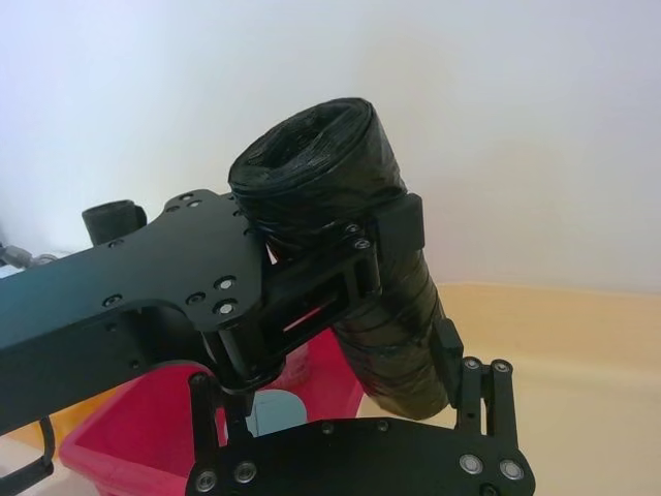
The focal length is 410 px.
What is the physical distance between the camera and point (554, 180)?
38.4 centimetres

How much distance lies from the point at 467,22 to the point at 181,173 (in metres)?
0.384

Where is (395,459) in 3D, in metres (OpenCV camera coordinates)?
(0.016, 0.054, 0.104)

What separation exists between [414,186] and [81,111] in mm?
483

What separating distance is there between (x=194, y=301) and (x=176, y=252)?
25mm

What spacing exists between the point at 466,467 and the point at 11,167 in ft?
2.796

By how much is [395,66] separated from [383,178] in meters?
0.308

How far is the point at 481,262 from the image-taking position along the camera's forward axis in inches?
17.52

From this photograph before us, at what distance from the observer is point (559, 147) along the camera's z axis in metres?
0.370

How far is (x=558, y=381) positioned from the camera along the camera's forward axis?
0.359 meters

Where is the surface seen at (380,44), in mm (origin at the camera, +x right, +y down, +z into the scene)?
(46, -193, 384)

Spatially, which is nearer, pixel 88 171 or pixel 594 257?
pixel 594 257

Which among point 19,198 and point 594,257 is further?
point 19,198

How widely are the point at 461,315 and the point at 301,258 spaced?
0.313 meters

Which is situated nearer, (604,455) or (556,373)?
(604,455)

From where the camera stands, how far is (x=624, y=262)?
393mm

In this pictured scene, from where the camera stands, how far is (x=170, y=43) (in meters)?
0.469

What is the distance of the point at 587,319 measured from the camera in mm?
362

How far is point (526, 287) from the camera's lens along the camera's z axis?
37.2cm

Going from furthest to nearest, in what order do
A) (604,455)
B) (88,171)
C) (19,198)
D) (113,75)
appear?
(19,198), (88,171), (113,75), (604,455)

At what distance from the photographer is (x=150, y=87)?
19.88 inches

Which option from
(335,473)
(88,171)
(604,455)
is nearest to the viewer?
(335,473)

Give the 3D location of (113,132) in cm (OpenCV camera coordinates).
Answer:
(-30.6, -16.1, 56.2)
